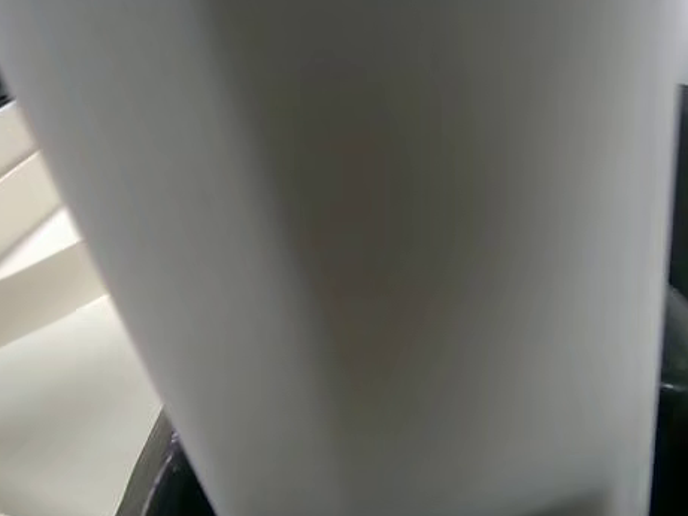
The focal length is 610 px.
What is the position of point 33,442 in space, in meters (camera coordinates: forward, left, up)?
(0.209, 0.103, -0.061)

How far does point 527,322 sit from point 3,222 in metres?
0.294

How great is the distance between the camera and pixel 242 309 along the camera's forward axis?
5.4 cm

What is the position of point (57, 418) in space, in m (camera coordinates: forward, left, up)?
(0.218, 0.100, -0.056)

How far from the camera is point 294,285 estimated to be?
52 millimetres

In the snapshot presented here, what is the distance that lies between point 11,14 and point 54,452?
0.631ft

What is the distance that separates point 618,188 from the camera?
52mm

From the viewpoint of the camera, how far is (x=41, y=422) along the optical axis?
216 millimetres

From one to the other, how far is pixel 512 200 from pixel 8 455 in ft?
0.684

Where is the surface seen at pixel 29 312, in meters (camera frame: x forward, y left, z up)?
(0.251, 0.127, -0.022)

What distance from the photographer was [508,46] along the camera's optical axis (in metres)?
0.044

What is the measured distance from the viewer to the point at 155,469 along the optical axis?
6.9cm

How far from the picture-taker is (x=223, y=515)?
68 mm

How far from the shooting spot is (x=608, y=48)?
1.83 inches

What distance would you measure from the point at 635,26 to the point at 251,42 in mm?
31

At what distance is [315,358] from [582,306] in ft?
0.082

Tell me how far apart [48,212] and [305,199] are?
0.292 metres

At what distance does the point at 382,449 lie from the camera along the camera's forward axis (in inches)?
2.37
